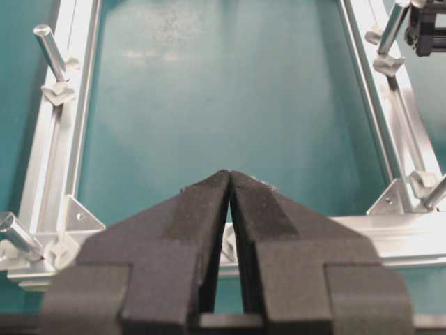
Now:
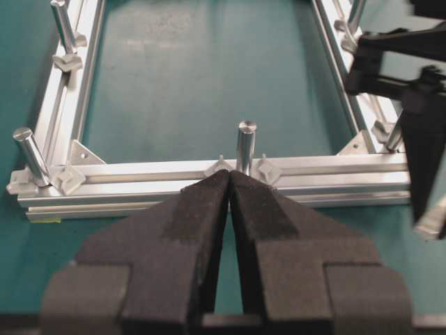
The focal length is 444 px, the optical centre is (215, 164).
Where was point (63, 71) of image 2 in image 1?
[54, 105]
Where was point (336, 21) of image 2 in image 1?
[367, 33]
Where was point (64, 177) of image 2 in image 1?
[57, 251]
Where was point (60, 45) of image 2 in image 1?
[49, 71]
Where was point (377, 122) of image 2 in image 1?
[415, 173]
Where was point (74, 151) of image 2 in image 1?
[68, 210]
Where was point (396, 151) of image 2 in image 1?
[436, 210]
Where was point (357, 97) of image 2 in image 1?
[391, 135]
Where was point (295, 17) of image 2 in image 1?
[318, 17]
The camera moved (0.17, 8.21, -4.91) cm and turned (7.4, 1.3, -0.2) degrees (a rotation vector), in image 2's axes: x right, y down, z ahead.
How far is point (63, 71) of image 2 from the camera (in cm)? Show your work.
Same point in image 1: (54, 105)
Lens distortion: small
Corrected for the turn = (54, 105) rotated by (-7.4, -1.3, 0.2) degrees = (44, 162)
Disparity in y = 162 − 71 = 91 px
Pixels from centre = 162 − 164 = -2 px
Depth = (focal length × move down − pixels from centre × move ahead) / disparity = (444 × 8.21 − (-2) × (-4.91)) / 91 = (3645.24 − 9.82) / 91 = 3635.42 / 91 = 39.9 cm
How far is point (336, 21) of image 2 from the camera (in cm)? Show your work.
Same point in image 1: (367, 33)
Lens distortion: small
Corrected for the turn = (367, 33) rotated by (-7.4, -1.3, 0.2) degrees = (352, 95)
Disparity in y = 95 − 21 = 74 px
Pixels from centre = 95 − 164 = -69 px
Depth = (focal length × move down − pixels from centre × move ahead) / disparity = (444 × 8.21 − (-69) × (-4.91)) / 74 = (3645.24 − 338.79) / 74 = 3306.45 / 74 = 44.7 cm
